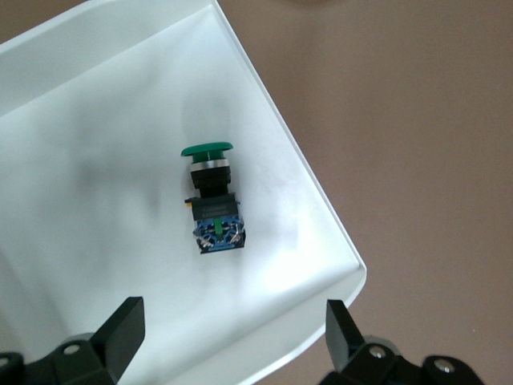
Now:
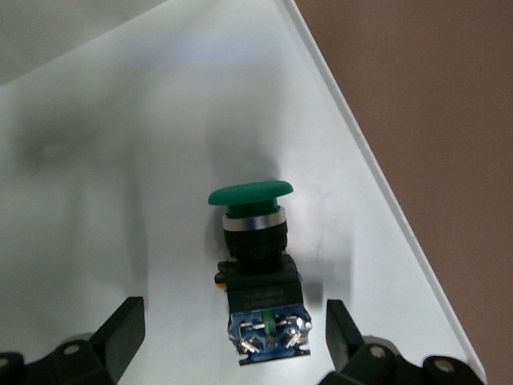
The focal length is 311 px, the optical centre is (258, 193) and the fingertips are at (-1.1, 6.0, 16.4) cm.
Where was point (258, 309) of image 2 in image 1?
[211, 218]
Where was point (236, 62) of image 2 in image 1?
[200, 71]
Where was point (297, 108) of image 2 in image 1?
[240, 99]
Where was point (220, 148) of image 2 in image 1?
[190, 127]
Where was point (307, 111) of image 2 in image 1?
[246, 101]
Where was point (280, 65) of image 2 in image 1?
[228, 71]
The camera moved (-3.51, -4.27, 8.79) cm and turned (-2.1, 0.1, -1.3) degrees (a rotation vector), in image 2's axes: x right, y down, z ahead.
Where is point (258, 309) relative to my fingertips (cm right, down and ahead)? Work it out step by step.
Same point in image 1: (211, 218)
Lens distortion: small
Corrected for the turn = (211, 218) rotated by (2.1, -0.1, 1.3) degrees = (210, 205)
Parallax in y = 205 − 309 = -104 px
Pixels from centre = 205 − 193 = 12 px
Depth = (focal length × move down − pixels from centre × move ahead) ÷ parallax = (311 × (-4.27) − 12 × 8.79) ÷ (-104) = (-1327.97 − 105.48) ÷ (-104) = -1433.45 ÷ (-104) = 13.8 cm
Right of the camera = (x − centre x) × depth ÷ focal length = (258 − 258) × 13.8 ÷ 311 = 0.0 cm
Down from the camera = (y − centre y) × depth ÷ focal length = (309 − 193) × 13.8 ÷ 311 = 5.1 cm
Offset = (right, down, depth) − fingertips = (0.0, 5.1, 13.8) − (-1.1, 6.0, 16.4) = (1.1, -0.9, -2.6) cm
Would the fingertips close on that exact spot? maybe
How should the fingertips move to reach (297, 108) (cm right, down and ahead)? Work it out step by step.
Same point in image 1: (240, 99)
Lens distortion: small
Corrected for the turn = (240, 99) rotated by (2.1, -0.1, 1.3) degrees = (242, 86)
Parallax in x = 242 − 297 = -55 px
Pixels from centre = 242 − 258 = -16 px
Depth = (focal length × move right − pixels from centre × move ahead) ÷ parallax = (311 × (-3.51) − (-16) × 8.79) ÷ (-55) = (-1091.61 − (-140.64)) ÷ (-55) = -950.97 ÷ (-55) = 17.3 cm
Right of the camera = (x − centre x) × depth ÷ focal length = (297 − 258) × 17.3 ÷ 311 = 2.2 cm
Down from the camera = (y − centre y) × depth ÷ focal length = (108 − 193) × 17.3 ÷ 311 = -4.7 cm
Offset = (right, down, depth) − fingertips = (2.2, -4.7, 17.3) − (-1.1, 6.0, 16.4) = (3.3, -10.7, 0.9) cm
Would the fingertips close on that exact spot? no
